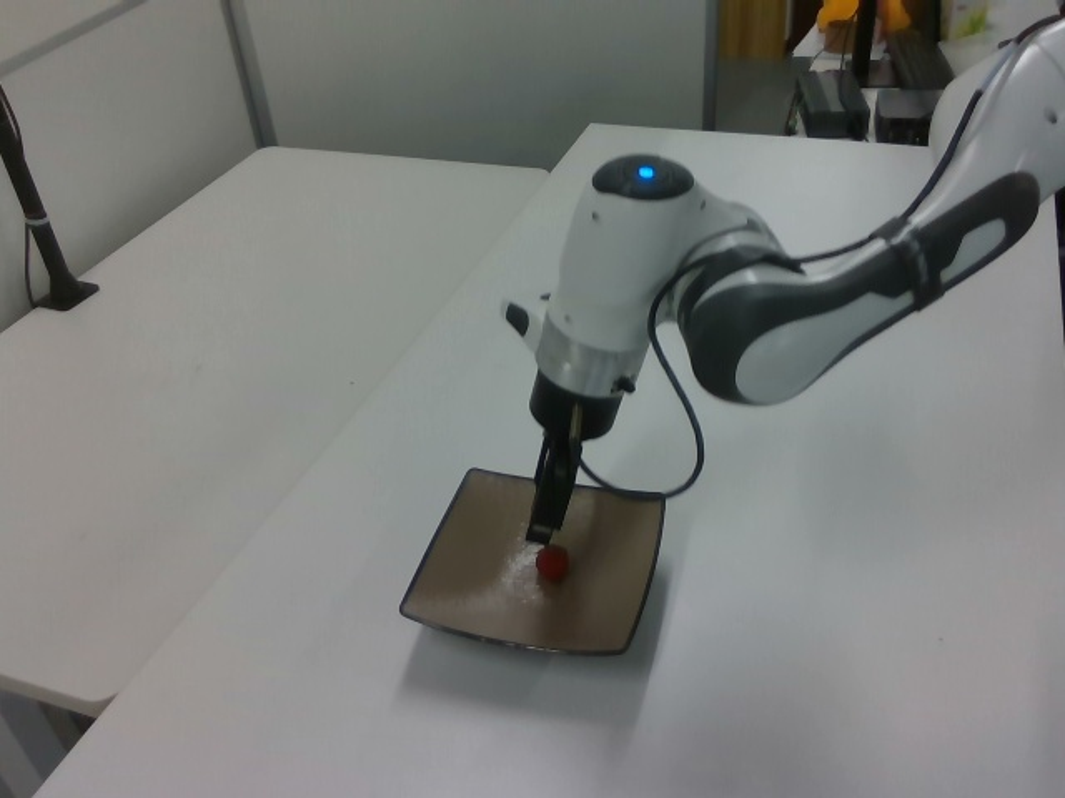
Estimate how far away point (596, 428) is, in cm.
82.8
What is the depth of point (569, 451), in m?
0.839
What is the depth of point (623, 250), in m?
0.710
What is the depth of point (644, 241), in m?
0.707
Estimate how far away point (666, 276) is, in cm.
73.7
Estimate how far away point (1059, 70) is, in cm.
68.4
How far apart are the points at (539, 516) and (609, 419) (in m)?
0.100
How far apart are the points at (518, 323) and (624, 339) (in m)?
0.108
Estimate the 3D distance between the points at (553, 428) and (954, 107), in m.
0.379
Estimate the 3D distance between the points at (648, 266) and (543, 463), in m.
0.219
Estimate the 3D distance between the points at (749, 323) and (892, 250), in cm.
10.7
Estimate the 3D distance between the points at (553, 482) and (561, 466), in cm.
1.8
